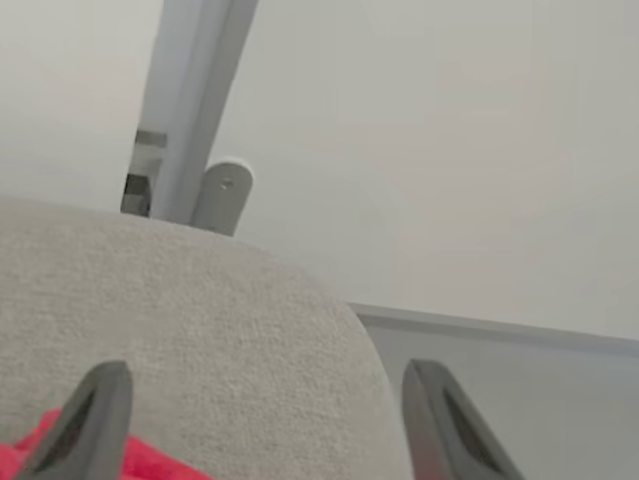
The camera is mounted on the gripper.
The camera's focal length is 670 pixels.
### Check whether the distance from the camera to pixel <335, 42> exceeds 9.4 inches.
yes

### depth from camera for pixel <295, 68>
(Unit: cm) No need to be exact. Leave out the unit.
52

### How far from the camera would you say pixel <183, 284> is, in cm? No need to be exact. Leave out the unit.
34

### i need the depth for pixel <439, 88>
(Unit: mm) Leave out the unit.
588

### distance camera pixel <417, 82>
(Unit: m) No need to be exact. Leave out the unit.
0.58

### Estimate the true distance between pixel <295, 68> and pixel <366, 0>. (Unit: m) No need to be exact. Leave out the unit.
0.07

